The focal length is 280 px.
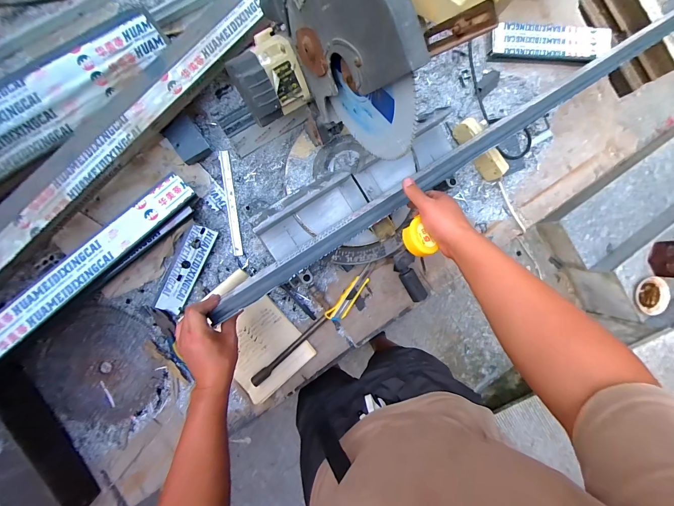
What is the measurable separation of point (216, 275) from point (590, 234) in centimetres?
172.2

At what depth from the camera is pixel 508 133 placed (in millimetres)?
588

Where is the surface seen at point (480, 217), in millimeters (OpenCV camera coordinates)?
(371, -92, 736)

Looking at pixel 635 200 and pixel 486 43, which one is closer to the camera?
pixel 486 43

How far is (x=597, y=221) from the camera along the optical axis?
4.657 ft

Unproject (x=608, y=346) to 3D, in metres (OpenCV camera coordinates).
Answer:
(0.275, 0.095, 0.287)

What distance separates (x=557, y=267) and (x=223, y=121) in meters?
1.77

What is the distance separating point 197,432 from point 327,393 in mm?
346

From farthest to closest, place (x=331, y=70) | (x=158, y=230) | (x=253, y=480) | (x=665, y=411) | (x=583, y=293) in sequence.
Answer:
(x=583, y=293)
(x=253, y=480)
(x=158, y=230)
(x=331, y=70)
(x=665, y=411)

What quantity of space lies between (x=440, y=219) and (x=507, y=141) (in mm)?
460

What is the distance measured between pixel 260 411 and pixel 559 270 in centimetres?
167.8

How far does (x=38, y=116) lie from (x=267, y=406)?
2.421 feet

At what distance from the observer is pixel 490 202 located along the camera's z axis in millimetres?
737

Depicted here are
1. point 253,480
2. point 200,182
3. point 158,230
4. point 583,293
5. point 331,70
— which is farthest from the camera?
point 583,293

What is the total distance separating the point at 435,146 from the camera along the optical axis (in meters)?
0.65

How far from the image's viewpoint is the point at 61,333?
630 millimetres

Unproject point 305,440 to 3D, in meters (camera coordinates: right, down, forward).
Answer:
(-0.070, 0.423, 0.638)

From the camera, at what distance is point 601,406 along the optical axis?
25.4cm

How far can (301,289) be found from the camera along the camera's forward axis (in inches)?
26.68

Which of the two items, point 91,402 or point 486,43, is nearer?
point 91,402

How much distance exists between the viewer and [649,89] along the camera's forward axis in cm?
165.6

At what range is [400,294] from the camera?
0.71 m

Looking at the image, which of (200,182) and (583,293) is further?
(583,293)
